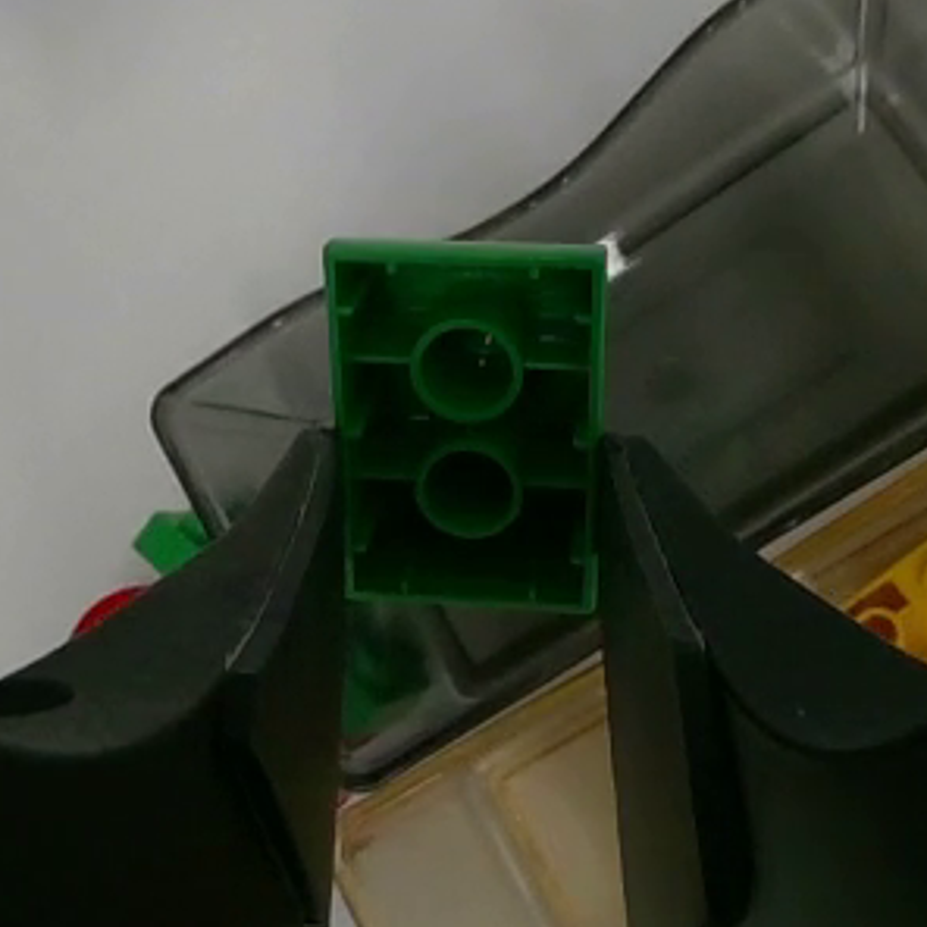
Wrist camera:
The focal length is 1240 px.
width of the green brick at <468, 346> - 3.0 cm
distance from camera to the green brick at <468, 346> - 14.2 cm
